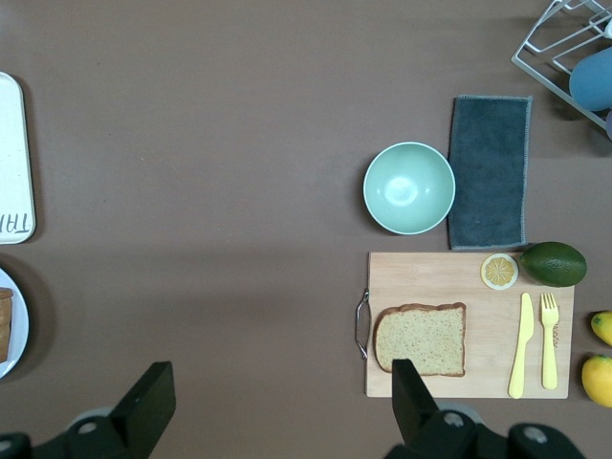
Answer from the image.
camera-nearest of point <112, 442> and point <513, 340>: Point <112, 442>.
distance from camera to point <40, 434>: 0.615 m.
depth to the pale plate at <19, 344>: 0.570 m.
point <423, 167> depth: 0.560 m.
